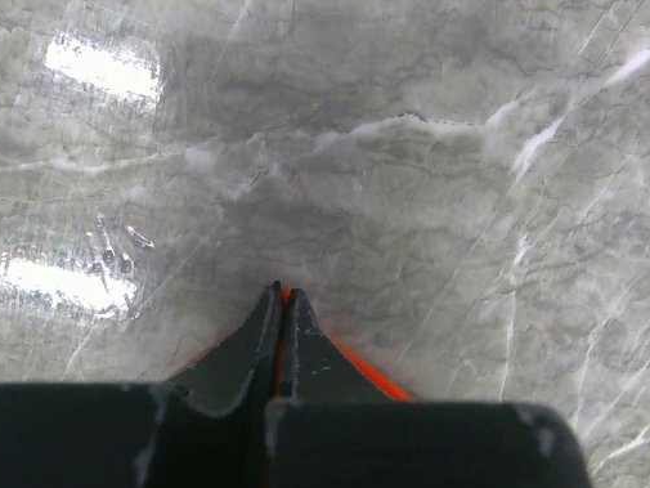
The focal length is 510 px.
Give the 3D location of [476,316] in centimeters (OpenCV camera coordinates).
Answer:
(5.1, 2.4, 17.0)

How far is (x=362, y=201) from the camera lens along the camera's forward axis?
0.151m

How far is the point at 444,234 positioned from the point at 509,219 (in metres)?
0.022

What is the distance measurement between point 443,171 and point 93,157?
100 millimetres

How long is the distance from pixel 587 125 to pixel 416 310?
79 millimetres

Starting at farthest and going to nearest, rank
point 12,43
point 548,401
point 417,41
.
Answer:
point 548,401 > point 417,41 > point 12,43

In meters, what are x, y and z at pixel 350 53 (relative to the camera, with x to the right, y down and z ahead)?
(0.007, -0.052, 0.138)

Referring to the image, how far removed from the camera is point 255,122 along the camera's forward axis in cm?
13.8

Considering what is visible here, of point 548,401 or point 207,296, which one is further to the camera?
point 548,401

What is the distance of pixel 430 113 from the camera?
0.147 meters

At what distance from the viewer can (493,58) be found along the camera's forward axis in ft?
0.481

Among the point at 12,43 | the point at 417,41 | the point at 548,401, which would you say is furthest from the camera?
the point at 548,401

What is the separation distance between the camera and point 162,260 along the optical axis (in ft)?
0.469

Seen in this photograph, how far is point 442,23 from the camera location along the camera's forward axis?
141mm

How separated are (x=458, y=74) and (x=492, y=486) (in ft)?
0.443

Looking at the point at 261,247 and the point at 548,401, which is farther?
the point at 548,401

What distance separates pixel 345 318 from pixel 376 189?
0.137 ft

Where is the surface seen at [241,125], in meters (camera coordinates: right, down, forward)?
(-0.023, -0.032, 0.137)

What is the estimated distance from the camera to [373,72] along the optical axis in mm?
141

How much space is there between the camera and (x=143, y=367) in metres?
0.151

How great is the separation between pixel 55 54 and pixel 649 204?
0.613ft

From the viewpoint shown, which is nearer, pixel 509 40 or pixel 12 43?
pixel 12 43

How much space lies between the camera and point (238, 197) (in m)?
0.142
